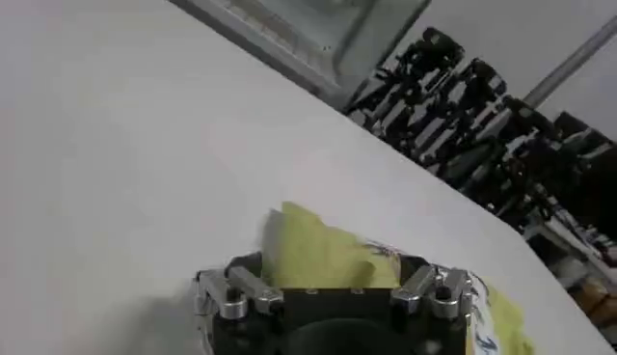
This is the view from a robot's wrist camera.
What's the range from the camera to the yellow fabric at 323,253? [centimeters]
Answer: roughly 25.6 centimeters
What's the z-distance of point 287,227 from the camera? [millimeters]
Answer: roughly 258 millimeters
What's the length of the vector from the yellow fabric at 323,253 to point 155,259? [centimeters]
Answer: roughly 12.5 centimeters
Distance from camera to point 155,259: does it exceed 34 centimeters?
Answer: nope
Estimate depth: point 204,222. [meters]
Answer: roughly 0.224 meters
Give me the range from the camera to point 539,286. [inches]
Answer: roughly 23.4 inches
